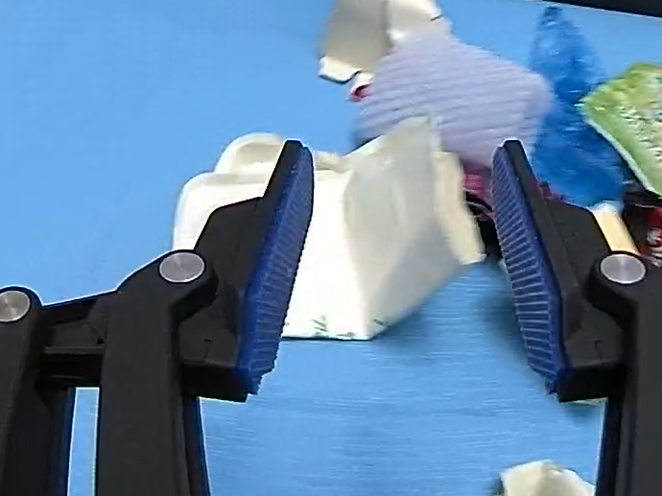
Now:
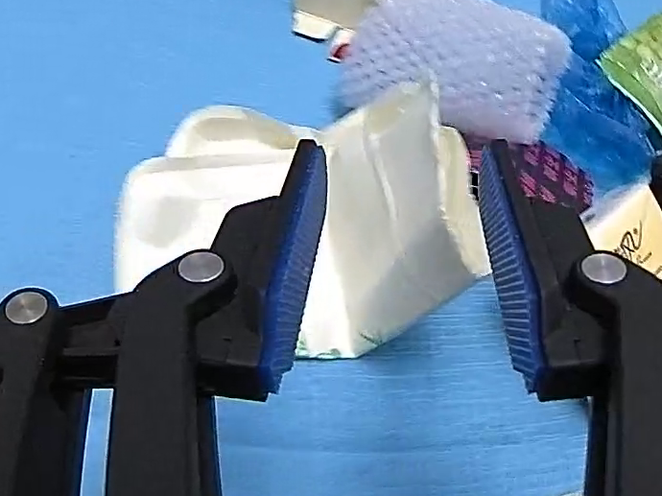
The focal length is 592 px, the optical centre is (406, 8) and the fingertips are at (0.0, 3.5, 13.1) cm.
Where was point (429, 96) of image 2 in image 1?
[430, 128]
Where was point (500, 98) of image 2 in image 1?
[492, 132]
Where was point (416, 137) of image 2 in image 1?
[421, 161]
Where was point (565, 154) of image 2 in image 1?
[548, 182]
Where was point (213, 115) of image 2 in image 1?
[253, 141]
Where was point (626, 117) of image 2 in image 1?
[602, 152]
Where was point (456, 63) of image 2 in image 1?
[455, 103]
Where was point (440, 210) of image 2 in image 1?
[437, 217]
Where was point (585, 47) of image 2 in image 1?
[567, 92]
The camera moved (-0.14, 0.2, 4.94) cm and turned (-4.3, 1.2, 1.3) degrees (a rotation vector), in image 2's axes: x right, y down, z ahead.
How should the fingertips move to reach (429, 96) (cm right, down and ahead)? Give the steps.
Same point in image 1: (430, 128)
Lens distortion: too large to triangulate
Depth by eye ≈ 16.2 cm
Right of the camera = (x − centre x) × depth ÷ focal length = (429 − 406) × 16.2 ÷ 592 = 0.6 cm
Down from the camera = (y − centre y) × depth ÷ focal length = (96 − 8) × 16.2 ÷ 592 = 2.4 cm
From the fingertips = (right, down, depth) − fingertips = (0.6, 2.4, 16.2) − (0.0, 3.5, 13.1) = (0.6, -1.1, 3.1) cm
If I closed now, would that point be between the fingertips? no
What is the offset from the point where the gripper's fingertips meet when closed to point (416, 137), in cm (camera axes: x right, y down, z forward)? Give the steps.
Same point in image 1: (421, 161)
Lens distortion: too large to triangulate
Depth by eye ≈ 15.8 cm
Right of the camera = (x − centre x) × depth ÷ focal length = (416 − 406) × 15.8 ÷ 592 = 0.3 cm
Down from the camera = (y − centre y) × depth ÷ focal length = (137 − 8) × 15.8 ÷ 592 = 3.4 cm
From the fingertips = (right, down, depth) − fingertips = (0.3, 3.4, 15.8) − (0.0, 3.5, 13.1) = (0.3, -0.1, 2.7) cm
If I closed now, would that point be between the fingertips? no
